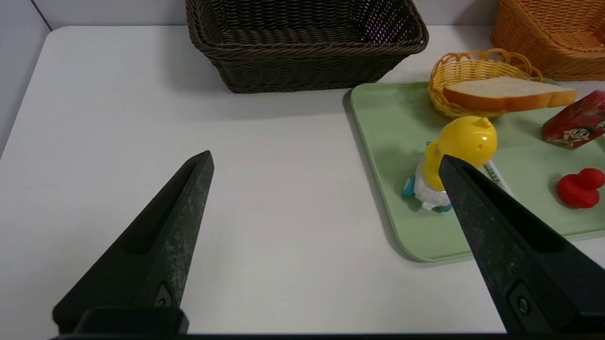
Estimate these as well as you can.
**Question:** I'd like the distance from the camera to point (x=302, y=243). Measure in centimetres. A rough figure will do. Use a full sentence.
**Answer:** The estimated depth of point (x=302, y=243) from the camera is 33 cm.

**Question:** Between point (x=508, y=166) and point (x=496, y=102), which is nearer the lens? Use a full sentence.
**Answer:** In the depth comparison of point (x=496, y=102) and point (x=508, y=166), the closer one is point (x=496, y=102).

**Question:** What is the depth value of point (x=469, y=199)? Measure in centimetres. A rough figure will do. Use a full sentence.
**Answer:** From the lens, point (x=469, y=199) is about 10 cm away.

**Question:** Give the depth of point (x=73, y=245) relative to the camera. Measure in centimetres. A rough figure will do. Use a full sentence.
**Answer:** By my estimate, point (x=73, y=245) is 30 cm from the camera.

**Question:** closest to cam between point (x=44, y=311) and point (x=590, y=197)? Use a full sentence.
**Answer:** Between point (x=590, y=197) and point (x=44, y=311), the nearer to the camera turns out to be point (x=44, y=311).

